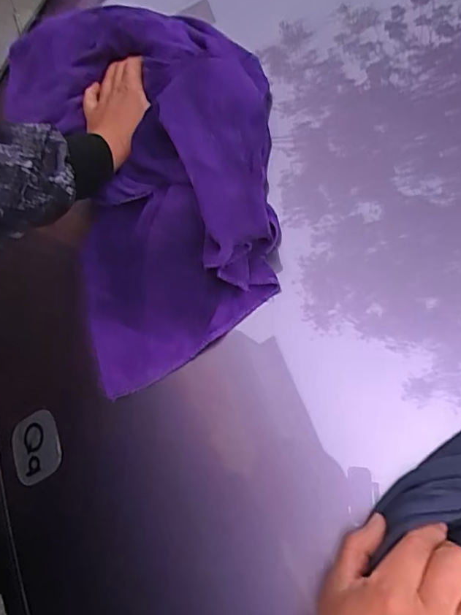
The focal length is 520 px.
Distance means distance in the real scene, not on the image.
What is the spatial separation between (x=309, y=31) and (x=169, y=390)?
1894 millimetres

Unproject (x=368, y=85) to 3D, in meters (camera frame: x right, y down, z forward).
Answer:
(0.610, -0.981, 2.342)

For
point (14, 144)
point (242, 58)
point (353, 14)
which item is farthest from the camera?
point (353, 14)

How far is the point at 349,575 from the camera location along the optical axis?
0.39 m

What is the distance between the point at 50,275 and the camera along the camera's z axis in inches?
34.92

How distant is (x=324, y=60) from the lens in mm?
2400

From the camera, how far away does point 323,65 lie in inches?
93.73

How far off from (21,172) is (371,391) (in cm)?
192.1

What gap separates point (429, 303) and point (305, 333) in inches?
34.94

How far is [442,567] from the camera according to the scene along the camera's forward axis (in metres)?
0.36

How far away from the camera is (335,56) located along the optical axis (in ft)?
8.27

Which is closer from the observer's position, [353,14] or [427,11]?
[353,14]

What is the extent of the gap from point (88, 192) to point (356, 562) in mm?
477

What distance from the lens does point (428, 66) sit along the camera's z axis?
2.21m

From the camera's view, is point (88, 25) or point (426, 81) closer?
point (88, 25)

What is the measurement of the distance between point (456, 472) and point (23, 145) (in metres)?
0.47

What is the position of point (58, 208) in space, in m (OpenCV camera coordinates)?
(-0.172, -0.099, 0.517)

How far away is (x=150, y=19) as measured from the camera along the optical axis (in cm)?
63.8

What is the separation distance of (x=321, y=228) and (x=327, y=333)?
48.3cm

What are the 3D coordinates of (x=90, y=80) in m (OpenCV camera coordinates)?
(-0.185, -0.300, 0.689)

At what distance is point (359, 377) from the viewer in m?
2.18

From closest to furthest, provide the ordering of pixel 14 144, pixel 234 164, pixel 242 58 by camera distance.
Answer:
pixel 14 144, pixel 234 164, pixel 242 58

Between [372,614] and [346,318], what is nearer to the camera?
[372,614]
